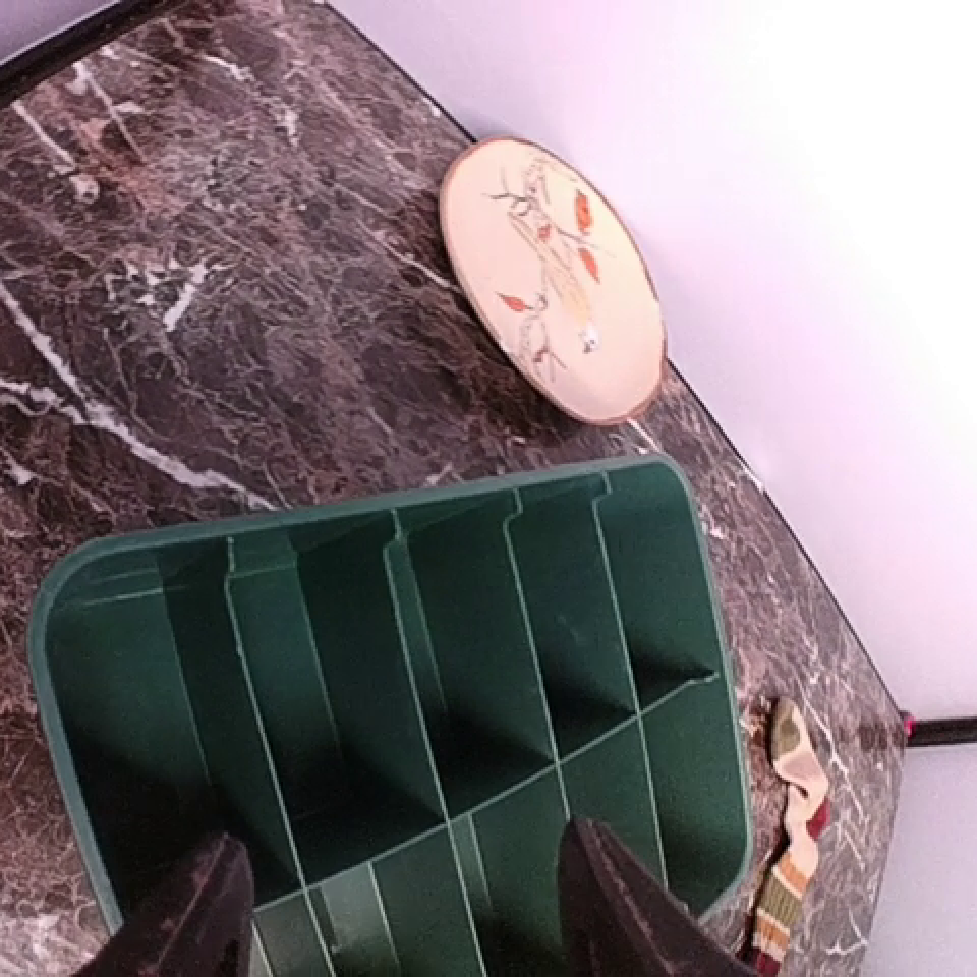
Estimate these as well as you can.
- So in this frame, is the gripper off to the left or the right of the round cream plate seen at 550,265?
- Left.
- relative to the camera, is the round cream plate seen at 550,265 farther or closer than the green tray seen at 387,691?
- Farther.
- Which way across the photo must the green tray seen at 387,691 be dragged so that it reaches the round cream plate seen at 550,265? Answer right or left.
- Right.
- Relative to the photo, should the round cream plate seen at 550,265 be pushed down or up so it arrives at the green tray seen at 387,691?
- Down.
